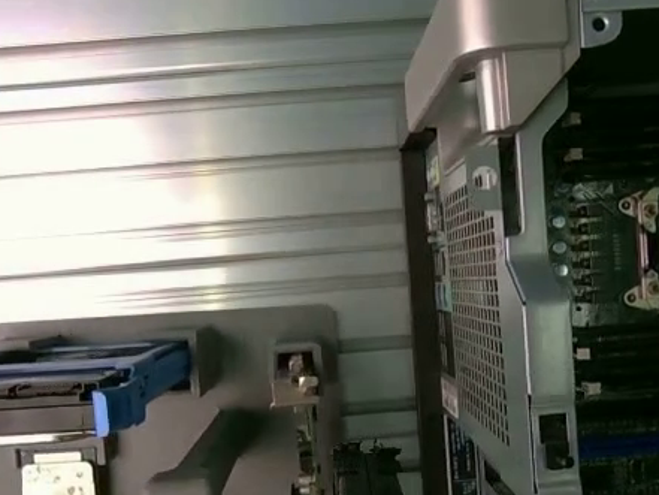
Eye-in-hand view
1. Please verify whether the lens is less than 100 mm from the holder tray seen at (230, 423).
no
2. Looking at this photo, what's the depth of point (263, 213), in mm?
373 mm
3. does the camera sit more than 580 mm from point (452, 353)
no
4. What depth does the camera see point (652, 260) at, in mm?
352 mm
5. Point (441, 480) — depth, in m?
0.349 m
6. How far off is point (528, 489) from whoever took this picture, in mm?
205 mm
